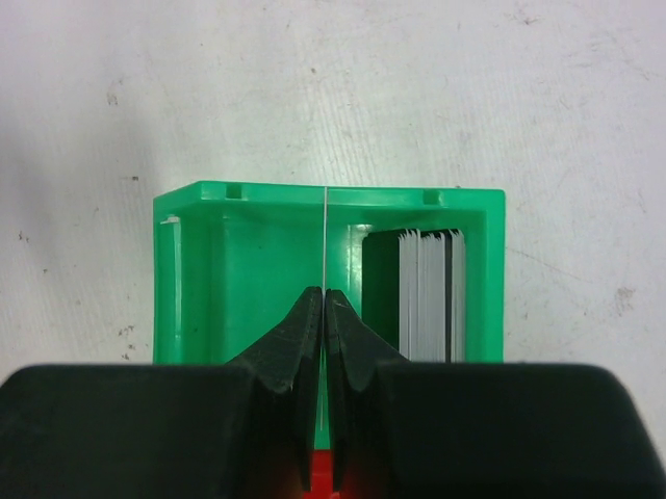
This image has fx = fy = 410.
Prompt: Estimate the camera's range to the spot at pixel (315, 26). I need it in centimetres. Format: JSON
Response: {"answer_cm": 26.4}

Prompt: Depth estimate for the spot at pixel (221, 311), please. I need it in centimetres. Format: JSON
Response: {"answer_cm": 25.4}

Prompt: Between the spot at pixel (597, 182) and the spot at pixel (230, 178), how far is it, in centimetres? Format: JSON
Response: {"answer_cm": 24.1}

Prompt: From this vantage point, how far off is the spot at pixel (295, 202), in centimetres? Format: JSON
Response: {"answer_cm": 18.7}

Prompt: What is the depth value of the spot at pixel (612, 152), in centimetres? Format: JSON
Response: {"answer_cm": 26.8}

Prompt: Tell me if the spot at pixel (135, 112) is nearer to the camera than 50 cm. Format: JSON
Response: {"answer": true}

